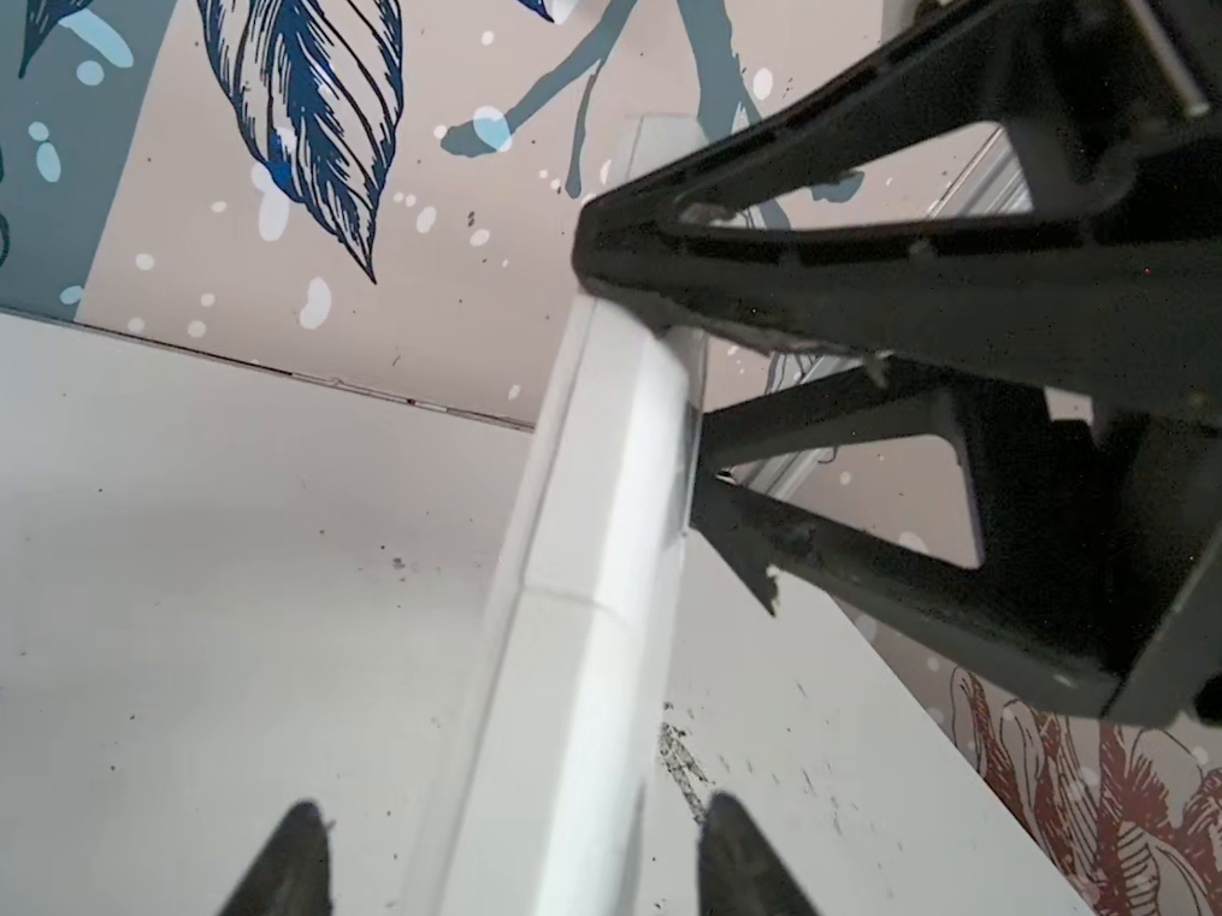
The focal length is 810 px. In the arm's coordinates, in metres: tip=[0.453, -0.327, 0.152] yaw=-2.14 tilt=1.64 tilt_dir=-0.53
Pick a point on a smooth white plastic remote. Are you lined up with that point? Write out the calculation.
Smooth white plastic remote: pixel (590, 662)
Where the gripper would land if lowered straight down: (502, 836)
Error right in the image ≈ -0.004 m
Error up in the image ≈ 0.001 m
Image right, in the arm's axes = (cos(yaw), sin(yaw)) = (cos(-2.14), sin(-2.14)) = (-0.539, -0.842)
Image up, in the arm's axes = (-sin(yaw), cos(yaw)) = (0.842, -0.539)
Move = error right · image right + error up · image up = -0.004 · (-0.539, -0.842) + 0.001 · (0.842, -0.539) = (0.003, 0.003) m
New position = tip + move = (0.453, -0.327) + (0.003, 0.003) = (0.456, -0.324) m
Length of the move = √(0.003² + 0.003²) = 0.004 m
Lined up (within 0.02 m)? 0.004 < 0.02, so yes
